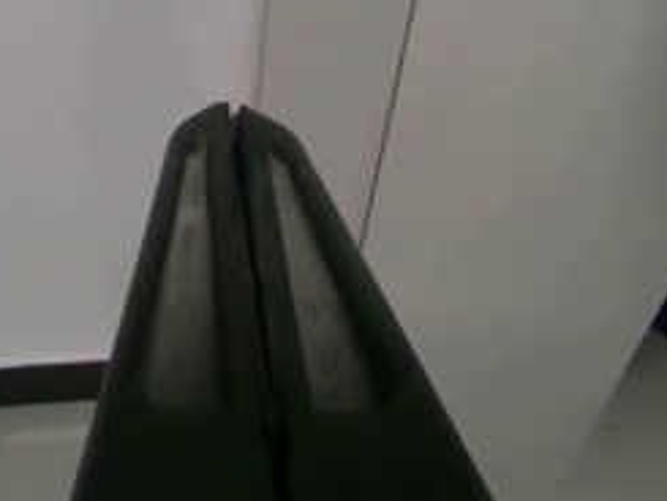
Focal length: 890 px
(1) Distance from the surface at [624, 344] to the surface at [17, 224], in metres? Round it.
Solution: Around 0.59 m.
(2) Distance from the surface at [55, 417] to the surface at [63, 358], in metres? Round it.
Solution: Around 0.09 m.
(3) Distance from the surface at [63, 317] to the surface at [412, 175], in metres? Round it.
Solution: Around 0.62 m.
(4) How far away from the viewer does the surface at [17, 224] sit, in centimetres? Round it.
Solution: Around 92 cm.
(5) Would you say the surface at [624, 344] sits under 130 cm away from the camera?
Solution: Yes.
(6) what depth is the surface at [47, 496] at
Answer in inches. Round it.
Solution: Around 41 in.
